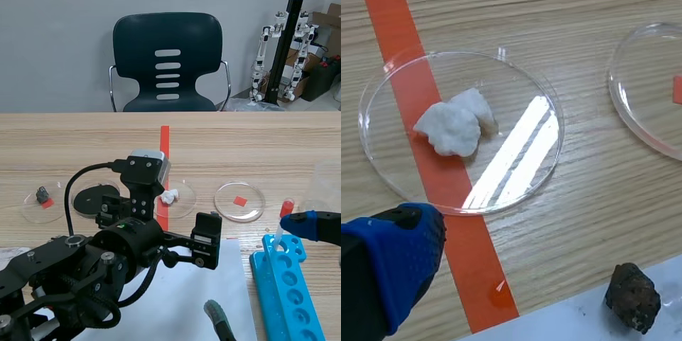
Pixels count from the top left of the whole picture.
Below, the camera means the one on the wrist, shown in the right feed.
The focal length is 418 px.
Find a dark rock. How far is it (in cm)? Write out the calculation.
Position in the image: (632, 297)
Endpoints: (611, 276), (654, 319)
Size in pixels = √((654 - 611)² + (319 - 276)²) = 61 px
Actual size ≈ 2.4 cm
Depth = focal length · actual size / size in pixels = 418 · 2.4 / 61 = 16.4 cm
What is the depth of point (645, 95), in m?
0.23
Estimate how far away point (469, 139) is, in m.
0.18
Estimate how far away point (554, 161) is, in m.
0.20
